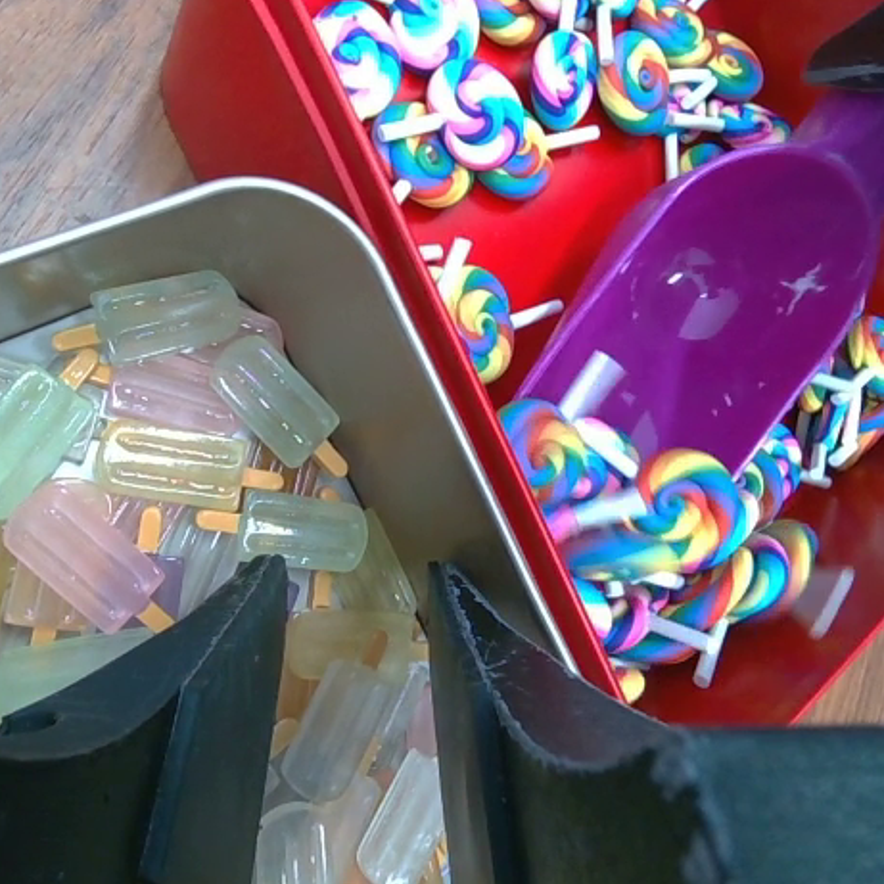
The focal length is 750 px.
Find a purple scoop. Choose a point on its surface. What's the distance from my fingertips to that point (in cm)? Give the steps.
Where the fingertips would meet: at (356, 576), depth ≈ 14.8 cm
Purple scoop: at (733, 279), depth ≈ 17.6 cm
Ahead = object depth - fingertip depth = 17.6 - 14.8 = 2.8 cm
Right of the fingertips ≈ 8.8 cm
Down from the fingertips ≈ -6.6 cm
Distance = √(ahead² + right² + down²) = √(2.8² + 8.8² + (-6.6)²) = 11.4 cm
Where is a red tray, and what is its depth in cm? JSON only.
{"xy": [255, 106], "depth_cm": 12.2}
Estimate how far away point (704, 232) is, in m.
0.17
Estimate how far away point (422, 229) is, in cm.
18.0
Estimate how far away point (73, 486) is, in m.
0.13
